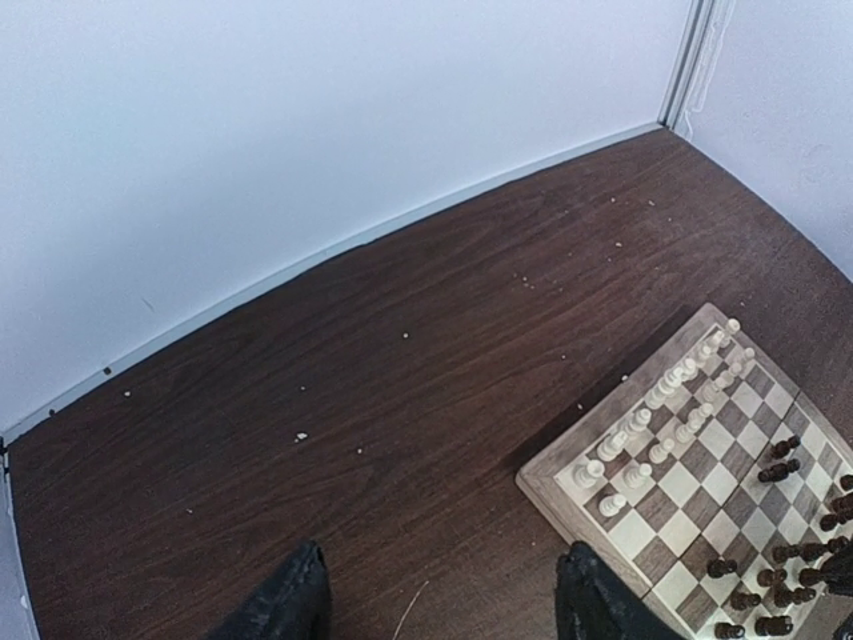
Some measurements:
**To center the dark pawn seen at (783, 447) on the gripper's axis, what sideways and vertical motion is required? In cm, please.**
right by 31.7 cm and down by 14.3 cm

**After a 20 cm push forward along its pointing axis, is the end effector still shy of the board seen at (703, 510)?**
no

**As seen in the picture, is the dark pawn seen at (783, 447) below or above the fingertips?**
above

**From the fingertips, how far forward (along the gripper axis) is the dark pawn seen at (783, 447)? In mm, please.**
roughly 192 mm

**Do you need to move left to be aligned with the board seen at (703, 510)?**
no

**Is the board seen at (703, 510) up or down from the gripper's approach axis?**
down

